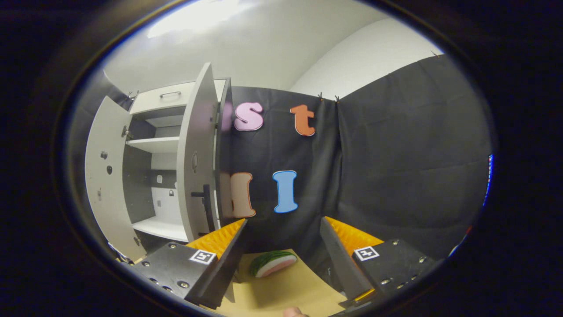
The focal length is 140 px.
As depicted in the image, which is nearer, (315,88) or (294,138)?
(294,138)

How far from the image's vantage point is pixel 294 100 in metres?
0.99

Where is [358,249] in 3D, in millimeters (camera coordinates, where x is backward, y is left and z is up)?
(-69, -53, -70)

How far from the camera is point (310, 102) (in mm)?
1039

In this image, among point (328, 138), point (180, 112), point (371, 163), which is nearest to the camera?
point (180, 112)

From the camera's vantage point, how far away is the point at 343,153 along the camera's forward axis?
1.01 meters

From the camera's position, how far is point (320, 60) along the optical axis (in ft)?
5.02

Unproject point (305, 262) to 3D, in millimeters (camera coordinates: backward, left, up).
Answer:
(-825, -175, -885)

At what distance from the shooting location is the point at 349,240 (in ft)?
0.30

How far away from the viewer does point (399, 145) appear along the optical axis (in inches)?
23.15

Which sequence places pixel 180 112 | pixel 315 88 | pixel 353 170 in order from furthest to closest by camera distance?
1. pixel 315 88
2. pixel 353 170
3. pixel 180 112

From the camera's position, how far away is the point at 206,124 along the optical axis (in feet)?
1.10

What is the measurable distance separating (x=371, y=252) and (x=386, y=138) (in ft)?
2.83

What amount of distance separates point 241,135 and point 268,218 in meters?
0.60

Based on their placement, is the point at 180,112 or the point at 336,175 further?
the point at 336,175

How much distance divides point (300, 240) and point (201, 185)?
2.817 feet

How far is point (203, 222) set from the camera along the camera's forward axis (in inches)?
9.95

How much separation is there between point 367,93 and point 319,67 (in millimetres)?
1278

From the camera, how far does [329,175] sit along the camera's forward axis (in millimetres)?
968

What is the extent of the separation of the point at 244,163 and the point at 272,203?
321 millimetres

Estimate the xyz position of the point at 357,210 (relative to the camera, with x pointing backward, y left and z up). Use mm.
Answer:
(-804, -503, -371)

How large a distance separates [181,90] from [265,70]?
1.94m

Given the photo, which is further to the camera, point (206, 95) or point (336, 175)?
point (336, 175)
